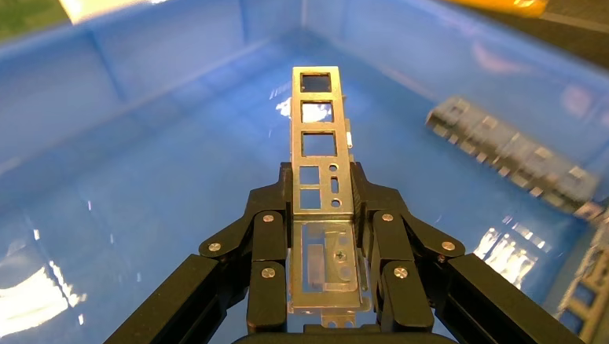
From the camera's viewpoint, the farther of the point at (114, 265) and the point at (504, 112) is the point at (504, 112).
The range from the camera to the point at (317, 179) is 164 millimetres.
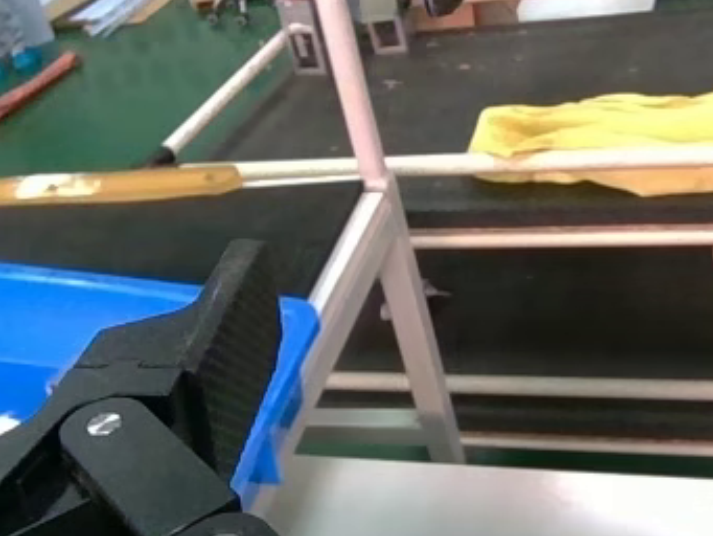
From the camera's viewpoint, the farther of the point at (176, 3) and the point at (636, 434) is the point at (176, 3).
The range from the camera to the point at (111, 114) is 4348 millimetres.
